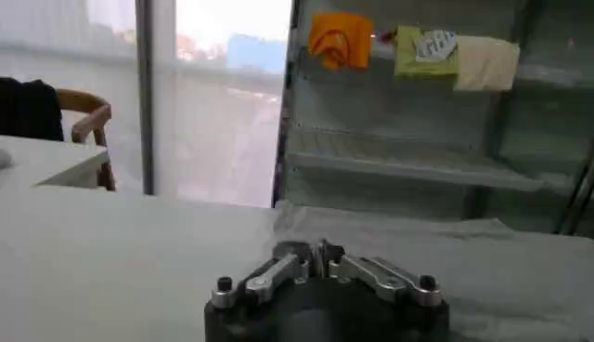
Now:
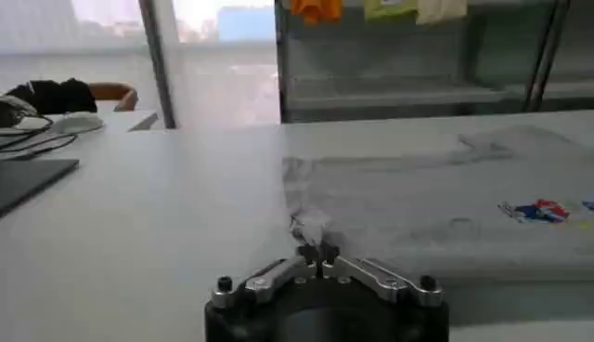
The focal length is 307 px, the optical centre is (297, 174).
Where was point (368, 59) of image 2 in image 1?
[385, 115]
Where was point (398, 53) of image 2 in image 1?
[418, 114]
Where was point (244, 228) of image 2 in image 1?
out of view
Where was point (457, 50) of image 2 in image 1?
[482, 122]
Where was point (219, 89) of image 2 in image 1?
[211, 119]
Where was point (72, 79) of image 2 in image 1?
[39, 81]
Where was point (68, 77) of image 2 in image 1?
[34, 78]
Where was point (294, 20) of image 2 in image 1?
[309, 61]
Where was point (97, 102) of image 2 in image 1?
[63, 112]
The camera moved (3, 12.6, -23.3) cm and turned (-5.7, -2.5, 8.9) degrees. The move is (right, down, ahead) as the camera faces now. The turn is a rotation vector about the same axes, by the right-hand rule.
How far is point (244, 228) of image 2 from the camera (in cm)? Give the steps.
Match in image 1: out of view, so can't triangulate
Estimated depth ≈ 34.5 cm
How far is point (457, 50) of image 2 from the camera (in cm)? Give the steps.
Match in image 1: (482, 122)
Lens distortion: small
Corrected for the turn = (482, 122) rotated by (5.7, 2.5, -8.9) degrees = (493, 57)
Disparity in x = 493 - 457 = 36 px
Pixels from centre = 493 - 297 = 196 px
Depth = (focal length × move right - pixels from centre × move ahead) / disparity = (307 × 3 - 196 × (-23.3)) / 36 = (921 - (-4566.8)) / 36 = 5487.8 / 36 = 152.4 cm
